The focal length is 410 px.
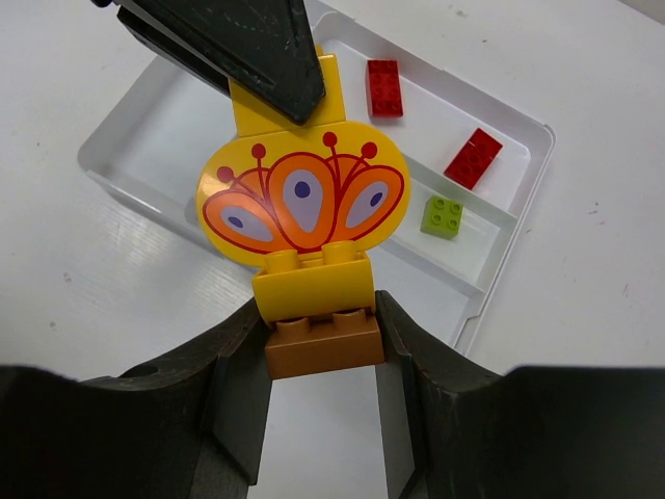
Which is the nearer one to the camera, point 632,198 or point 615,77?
point 632,198

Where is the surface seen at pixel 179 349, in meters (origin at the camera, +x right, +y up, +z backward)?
(-0.036, -0.023, -0.091)

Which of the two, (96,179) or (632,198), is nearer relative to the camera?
(96,179)

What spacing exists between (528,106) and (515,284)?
0.20 meters

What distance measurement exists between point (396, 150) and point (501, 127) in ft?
1.18

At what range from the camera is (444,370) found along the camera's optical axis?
0.08 metres

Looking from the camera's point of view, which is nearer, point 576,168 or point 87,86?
point 87,86

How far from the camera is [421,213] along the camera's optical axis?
0.40 m

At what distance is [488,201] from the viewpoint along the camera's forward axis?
0.39 m

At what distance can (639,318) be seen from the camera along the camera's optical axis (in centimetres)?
40.9

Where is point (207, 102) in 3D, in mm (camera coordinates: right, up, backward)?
(-134, 144, -405)

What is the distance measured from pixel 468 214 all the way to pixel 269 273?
334 mm

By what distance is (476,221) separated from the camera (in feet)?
1.34

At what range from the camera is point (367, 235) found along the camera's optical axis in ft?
0.41

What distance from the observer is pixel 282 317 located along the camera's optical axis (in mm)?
114

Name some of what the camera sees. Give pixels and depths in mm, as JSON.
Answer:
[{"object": "orange brick", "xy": [323, 344], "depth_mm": 110}, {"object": "tray", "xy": [529, 187], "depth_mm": 414}]

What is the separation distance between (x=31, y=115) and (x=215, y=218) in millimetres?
380

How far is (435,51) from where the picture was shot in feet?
1.50
